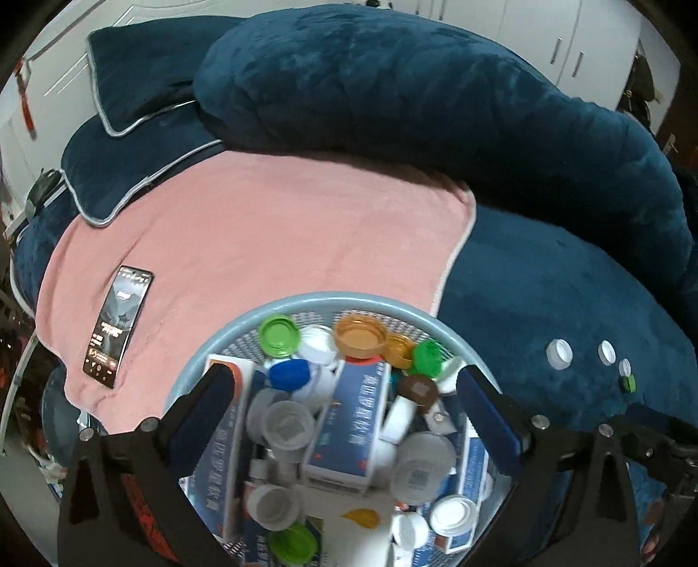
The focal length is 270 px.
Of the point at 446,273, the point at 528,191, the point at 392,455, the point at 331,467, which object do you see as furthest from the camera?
the point at 528,191

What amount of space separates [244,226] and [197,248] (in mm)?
71

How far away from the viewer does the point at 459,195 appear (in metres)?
0.42

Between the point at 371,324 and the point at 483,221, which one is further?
the point at 483,221

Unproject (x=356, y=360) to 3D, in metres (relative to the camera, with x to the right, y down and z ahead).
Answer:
(0.006, 0.051, 0.193)

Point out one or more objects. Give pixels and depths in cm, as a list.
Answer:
- pink towel (271, 236): 33.0 cm
- bed (545, 297): 32.4 cm
- phone (119, 326): 23.6 cm
- round pale blue basket (332, 299): 19.9 cm
- long blue bolster (393, 87): 31.1 cm

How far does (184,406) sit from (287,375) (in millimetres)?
99

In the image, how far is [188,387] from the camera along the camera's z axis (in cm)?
15.4

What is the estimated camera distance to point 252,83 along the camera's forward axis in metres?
0.34

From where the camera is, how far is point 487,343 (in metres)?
0.27

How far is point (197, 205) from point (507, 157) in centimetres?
48.2

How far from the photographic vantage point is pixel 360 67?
1.014 feet

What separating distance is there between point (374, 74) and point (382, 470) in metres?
0.47

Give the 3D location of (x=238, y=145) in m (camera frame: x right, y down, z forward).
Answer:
(-0.216, -0.287, 0.441)

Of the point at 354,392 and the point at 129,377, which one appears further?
the point at 129,377

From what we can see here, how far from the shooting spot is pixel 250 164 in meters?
0.43

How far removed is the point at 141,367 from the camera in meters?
0.22

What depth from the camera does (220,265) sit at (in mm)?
298
